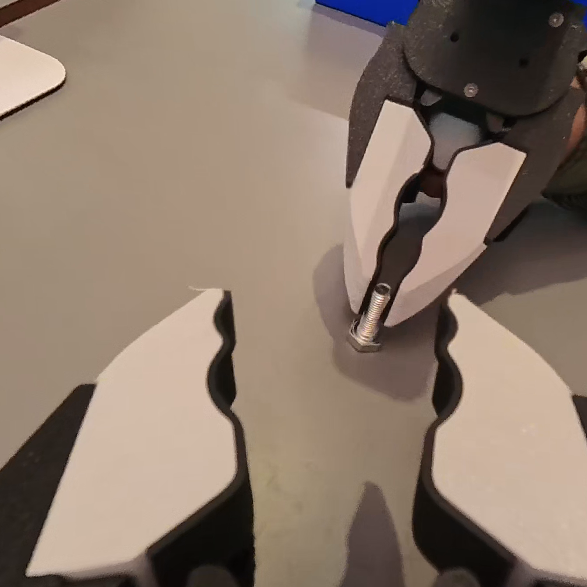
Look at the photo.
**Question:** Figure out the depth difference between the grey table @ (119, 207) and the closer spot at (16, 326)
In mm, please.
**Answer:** 58 mm.

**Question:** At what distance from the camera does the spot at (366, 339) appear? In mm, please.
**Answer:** 224 mm.

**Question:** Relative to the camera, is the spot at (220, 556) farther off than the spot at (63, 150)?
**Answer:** No.

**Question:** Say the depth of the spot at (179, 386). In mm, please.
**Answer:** 92 mm.

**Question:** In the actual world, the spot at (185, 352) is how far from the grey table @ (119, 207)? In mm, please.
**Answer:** 197 mm.

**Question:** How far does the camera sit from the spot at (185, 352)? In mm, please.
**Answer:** 101 mm.

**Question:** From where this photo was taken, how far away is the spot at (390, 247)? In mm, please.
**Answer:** 286 mm.

